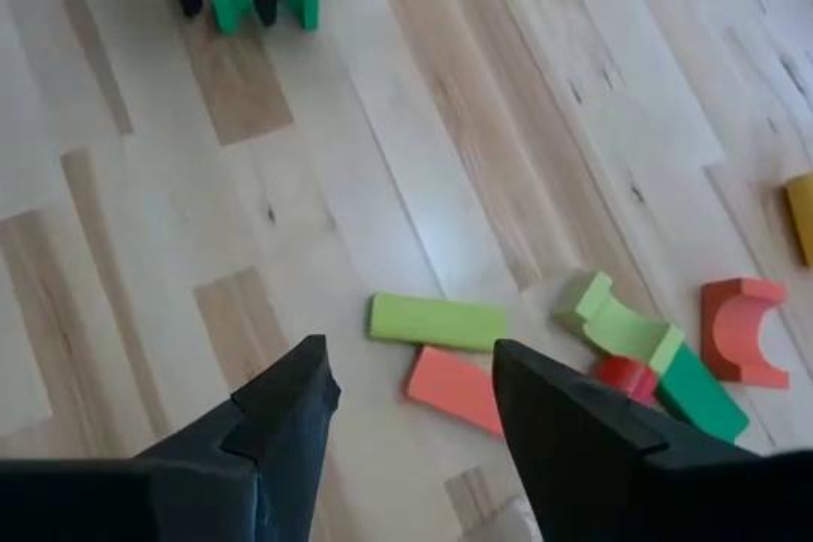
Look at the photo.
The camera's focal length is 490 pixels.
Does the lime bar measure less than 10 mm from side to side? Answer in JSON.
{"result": false}
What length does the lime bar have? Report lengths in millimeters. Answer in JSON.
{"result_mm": 78}
